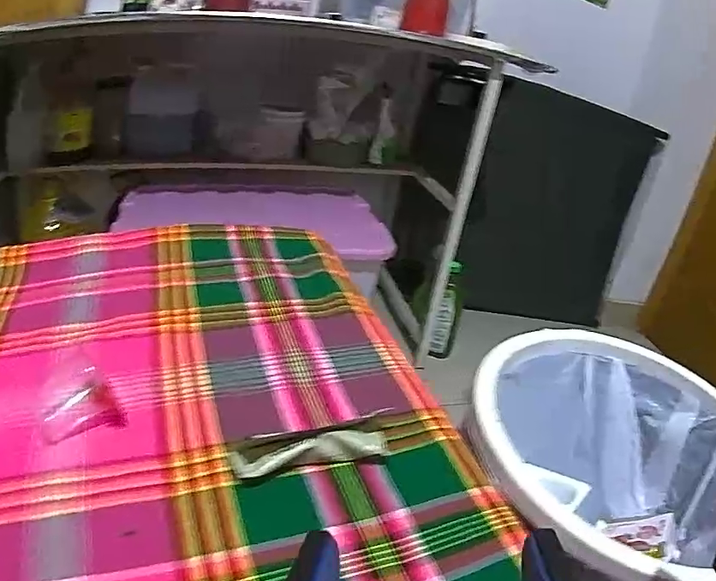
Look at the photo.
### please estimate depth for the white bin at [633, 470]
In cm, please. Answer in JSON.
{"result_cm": 39.1}

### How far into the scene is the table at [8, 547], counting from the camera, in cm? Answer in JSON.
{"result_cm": 17.2}

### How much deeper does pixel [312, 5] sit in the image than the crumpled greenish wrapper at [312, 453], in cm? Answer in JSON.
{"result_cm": 90.6}

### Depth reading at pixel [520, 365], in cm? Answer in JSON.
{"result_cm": 36.4}

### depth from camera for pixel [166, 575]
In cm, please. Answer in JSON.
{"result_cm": 17.8}

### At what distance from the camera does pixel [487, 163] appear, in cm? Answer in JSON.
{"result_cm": 130.8}

